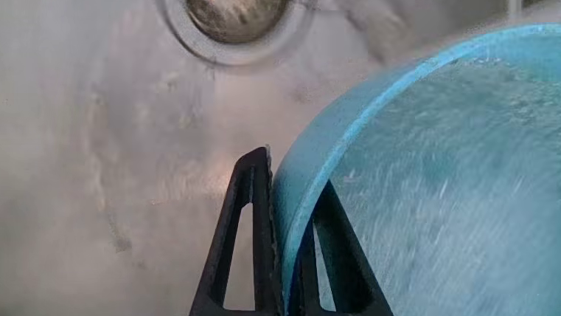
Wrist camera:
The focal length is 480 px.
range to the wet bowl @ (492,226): 19.3cm
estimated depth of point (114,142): 34.1cm
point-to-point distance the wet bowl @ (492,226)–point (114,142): 25.4cm
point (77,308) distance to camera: 33.3cm
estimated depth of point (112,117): 34.0cm
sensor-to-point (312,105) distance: 38.9cm
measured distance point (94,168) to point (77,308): 10.4cm
